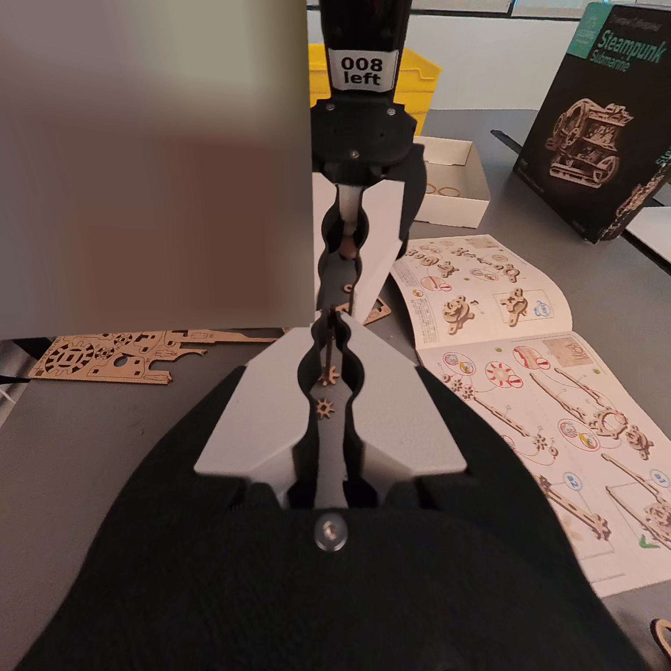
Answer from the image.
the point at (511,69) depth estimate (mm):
2296
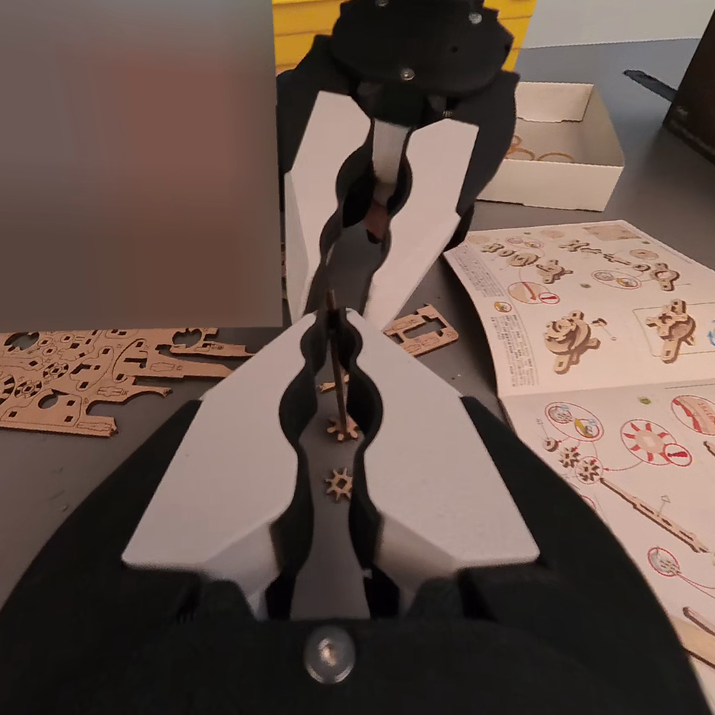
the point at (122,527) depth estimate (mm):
67
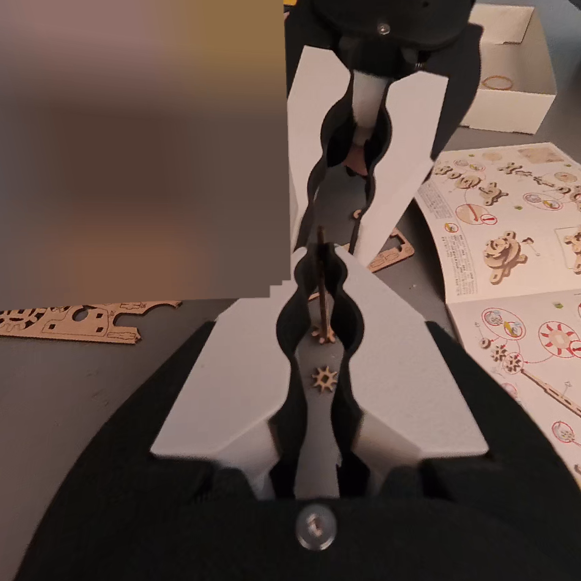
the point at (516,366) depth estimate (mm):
176
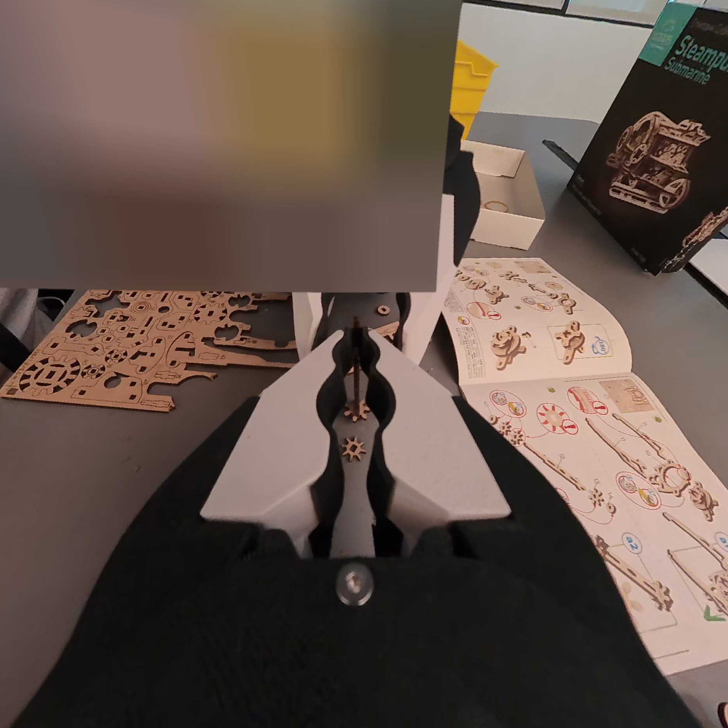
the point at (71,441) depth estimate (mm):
173
